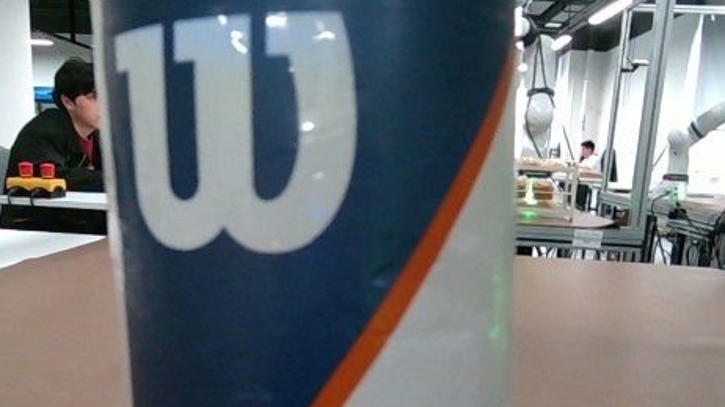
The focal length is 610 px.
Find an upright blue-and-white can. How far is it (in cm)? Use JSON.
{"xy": [316, 269], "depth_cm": 8.1}
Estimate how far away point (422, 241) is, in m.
0.084
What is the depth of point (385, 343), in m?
0.085
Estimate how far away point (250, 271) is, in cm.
8.2
